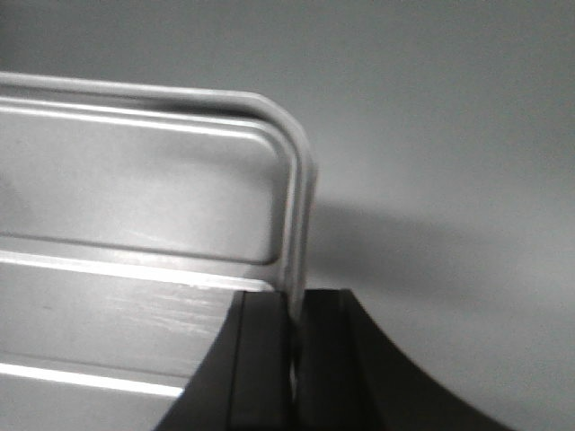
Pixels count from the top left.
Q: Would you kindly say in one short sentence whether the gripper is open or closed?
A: The gripper looks closed, with its dark fingers together.
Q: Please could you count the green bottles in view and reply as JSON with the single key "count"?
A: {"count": 0}
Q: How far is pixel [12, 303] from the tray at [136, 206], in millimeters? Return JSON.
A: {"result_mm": 55}
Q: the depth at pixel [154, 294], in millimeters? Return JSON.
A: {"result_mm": 141}
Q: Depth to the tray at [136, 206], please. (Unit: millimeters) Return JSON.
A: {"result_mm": 137}
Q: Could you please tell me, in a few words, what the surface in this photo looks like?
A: A plain, smooth grey surface
